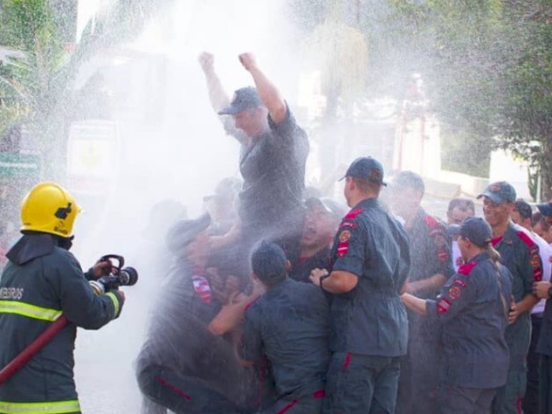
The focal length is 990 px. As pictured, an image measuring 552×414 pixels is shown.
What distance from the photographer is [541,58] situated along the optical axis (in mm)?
16663

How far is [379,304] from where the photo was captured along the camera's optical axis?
4.98m

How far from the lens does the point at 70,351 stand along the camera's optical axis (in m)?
4.51

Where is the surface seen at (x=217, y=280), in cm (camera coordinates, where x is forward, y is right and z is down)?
(549, -32, 41)

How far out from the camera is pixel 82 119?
2331 cm

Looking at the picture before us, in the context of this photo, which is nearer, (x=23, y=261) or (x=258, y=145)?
(x=23, y=261)

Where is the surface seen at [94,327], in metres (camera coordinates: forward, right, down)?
(4.43, -0.80, 0.53)

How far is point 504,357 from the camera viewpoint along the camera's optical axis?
5674 mm

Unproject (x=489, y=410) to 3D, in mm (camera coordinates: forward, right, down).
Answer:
(5831, 1273, 1211)

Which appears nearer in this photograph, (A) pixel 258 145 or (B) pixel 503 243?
(A) pixel 258 145

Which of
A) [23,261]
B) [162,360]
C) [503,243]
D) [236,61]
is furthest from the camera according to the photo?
[236,61]

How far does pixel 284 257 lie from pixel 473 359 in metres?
1.41

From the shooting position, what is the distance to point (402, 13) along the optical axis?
1791cm

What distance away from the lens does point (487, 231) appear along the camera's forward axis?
5.65m

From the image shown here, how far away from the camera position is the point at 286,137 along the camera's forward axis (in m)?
5.31

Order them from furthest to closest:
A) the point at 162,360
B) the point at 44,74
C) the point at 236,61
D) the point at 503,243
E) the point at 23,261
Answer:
the point at 44,74 > the point at 236,61 > the point at 503,243 > the point at 162,360 > the point at 23,261

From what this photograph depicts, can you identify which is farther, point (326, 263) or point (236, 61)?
point (236, 61)

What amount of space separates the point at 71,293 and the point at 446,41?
45.9 ft

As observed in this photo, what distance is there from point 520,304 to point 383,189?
1610 millimetres

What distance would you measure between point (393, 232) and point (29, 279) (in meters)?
1.89

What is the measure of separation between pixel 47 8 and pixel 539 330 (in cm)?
1866

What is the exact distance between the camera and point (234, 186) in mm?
7042

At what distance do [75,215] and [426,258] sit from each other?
9.76ft
